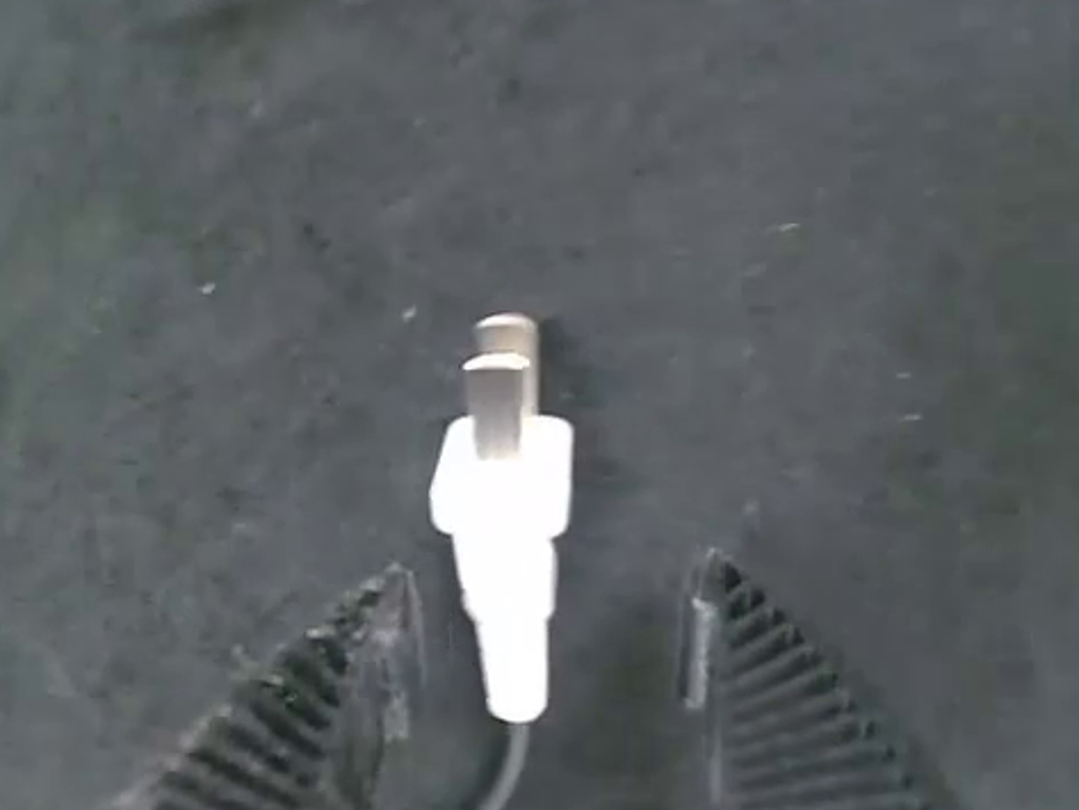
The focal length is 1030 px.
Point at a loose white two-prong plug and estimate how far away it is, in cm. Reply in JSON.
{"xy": [498, 503], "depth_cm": 11.8}
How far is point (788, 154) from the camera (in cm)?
12.7
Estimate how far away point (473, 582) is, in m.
0.123
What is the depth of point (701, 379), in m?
0.134
